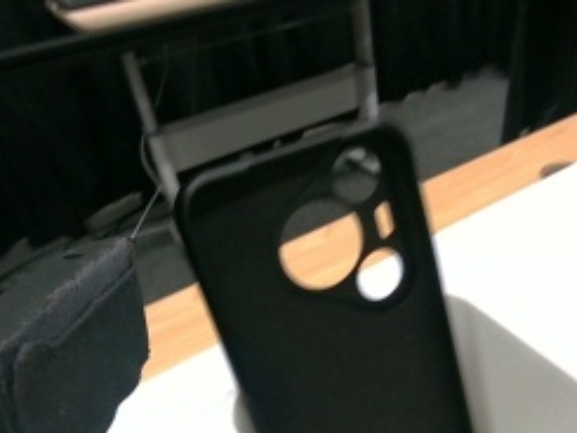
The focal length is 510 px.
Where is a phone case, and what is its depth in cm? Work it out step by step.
Position in the image: (335, 347)
Endpoints: (241, 388), (447, 322)
Apparent size = √((447 - 241)² + (388 - 322)²) = 216 px
Real size ≈ 7.6 cm
Distance = focal length · real size / apparent size = 510 · 7.6 / 216 = 17.9 cm
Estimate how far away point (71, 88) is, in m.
1.622
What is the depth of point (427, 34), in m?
2.323
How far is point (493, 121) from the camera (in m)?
2.175
